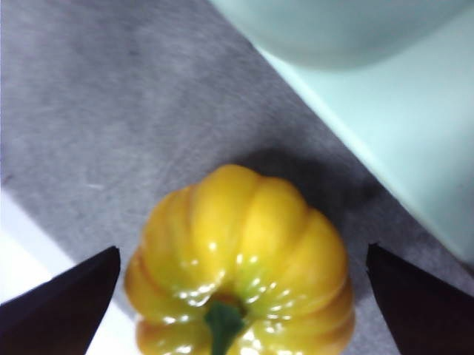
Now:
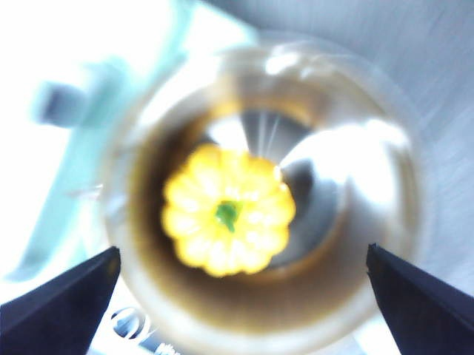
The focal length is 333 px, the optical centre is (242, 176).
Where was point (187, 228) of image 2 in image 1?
out of view
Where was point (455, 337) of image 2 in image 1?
on the gripper
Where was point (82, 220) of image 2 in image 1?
out of view
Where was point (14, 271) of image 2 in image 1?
out of view
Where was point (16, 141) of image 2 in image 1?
out of view
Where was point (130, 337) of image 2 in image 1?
out of view
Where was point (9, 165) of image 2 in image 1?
out of view
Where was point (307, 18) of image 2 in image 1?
out of view
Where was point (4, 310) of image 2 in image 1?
on the gripper
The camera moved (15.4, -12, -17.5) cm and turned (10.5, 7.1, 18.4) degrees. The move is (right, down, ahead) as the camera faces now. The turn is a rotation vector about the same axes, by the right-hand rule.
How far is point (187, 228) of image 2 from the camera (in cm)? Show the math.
Match in image 1: out of view, so can't triangulate
Depth ~ 19.8 cm
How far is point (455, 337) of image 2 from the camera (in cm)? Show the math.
Match in image 1: it moves with the camera, so can't triangulate
Depth ~ 7.8 cm
